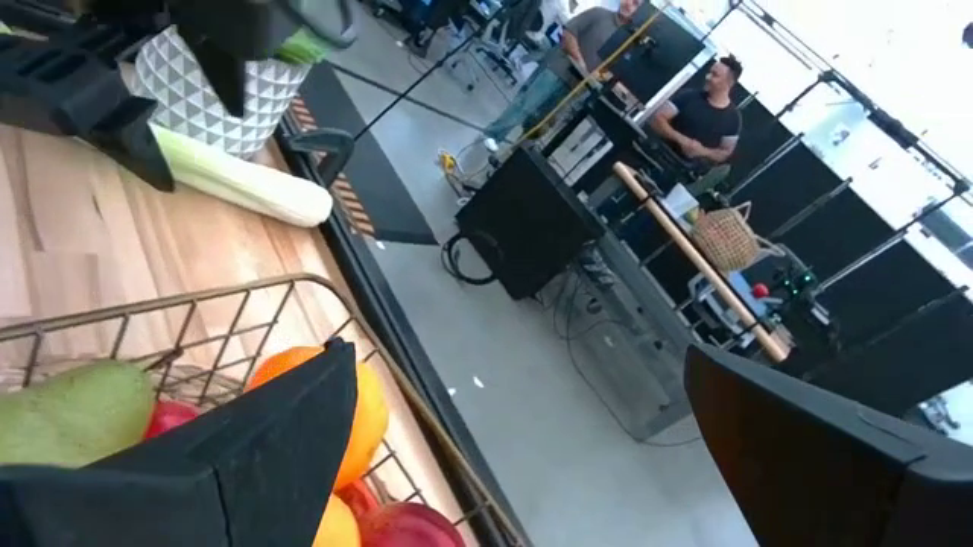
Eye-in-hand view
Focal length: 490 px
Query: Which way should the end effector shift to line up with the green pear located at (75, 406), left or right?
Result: Pretty sure it's left.
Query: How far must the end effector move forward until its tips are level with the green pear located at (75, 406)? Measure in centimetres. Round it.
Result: 3 centimetres along the approach axis.
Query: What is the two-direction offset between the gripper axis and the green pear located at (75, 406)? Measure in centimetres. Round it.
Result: Move the gripper 14 centimetres to the left and 4 centimetres down.
